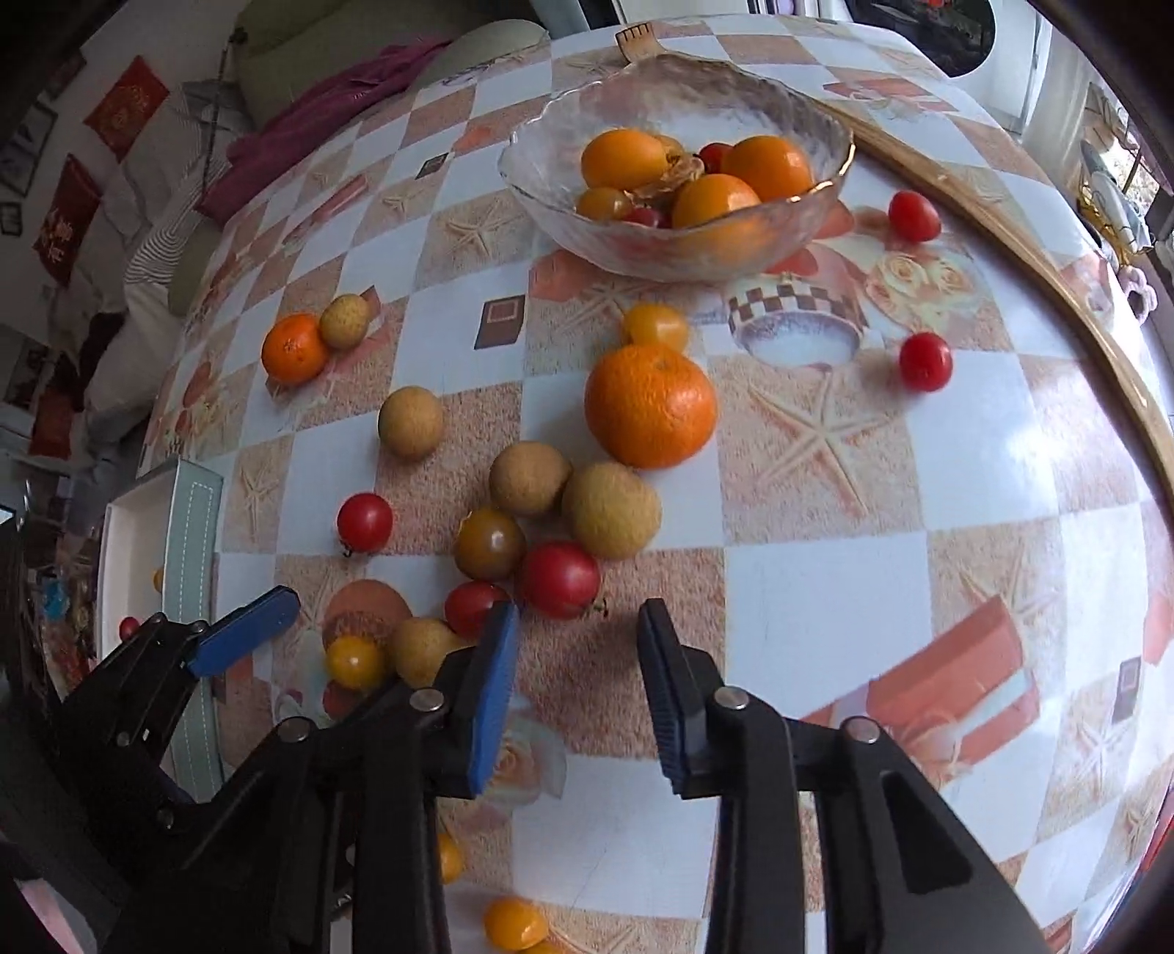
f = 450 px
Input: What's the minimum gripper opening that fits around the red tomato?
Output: about 0.9 inches
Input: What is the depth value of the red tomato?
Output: about 4.7 inches
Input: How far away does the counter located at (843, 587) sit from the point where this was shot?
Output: about 4.4 inches
